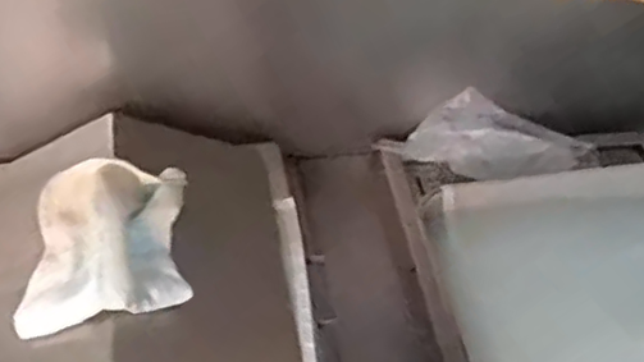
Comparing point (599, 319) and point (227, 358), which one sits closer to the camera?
point (227, 358)

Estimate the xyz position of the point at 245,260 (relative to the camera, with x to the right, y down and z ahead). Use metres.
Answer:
(-0.088, 0.092, 0.888)

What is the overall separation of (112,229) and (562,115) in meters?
1.019

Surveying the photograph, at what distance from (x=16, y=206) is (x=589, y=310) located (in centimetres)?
71.1

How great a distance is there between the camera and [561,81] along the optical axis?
1459 millimetres

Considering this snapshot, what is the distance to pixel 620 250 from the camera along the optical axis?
1.001 meters

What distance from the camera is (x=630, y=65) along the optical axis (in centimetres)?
133.0

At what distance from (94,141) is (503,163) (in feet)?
1.821

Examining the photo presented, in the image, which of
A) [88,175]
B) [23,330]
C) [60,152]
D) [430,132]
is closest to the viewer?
[23,330]

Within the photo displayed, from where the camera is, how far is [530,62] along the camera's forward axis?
4.789 feet

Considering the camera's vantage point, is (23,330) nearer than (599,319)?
Yes

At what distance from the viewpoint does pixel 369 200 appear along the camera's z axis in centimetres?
115.3

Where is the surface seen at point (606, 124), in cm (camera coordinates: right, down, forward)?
(53.6, -10.2, 150.1)

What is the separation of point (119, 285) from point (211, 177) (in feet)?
0.709

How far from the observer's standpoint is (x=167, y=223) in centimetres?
83.6

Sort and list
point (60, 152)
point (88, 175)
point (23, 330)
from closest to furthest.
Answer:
point (23, 330) < point (88, 175) < point (60, 152)

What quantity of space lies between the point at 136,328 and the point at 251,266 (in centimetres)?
18.2

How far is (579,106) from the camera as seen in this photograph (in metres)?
1.500

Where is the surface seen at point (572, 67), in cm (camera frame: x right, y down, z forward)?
(44.1, -19.5, 141.2)

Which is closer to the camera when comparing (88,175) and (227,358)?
(227,358)

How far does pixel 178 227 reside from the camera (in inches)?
33.09

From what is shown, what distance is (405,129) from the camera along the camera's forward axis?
3.882 ft
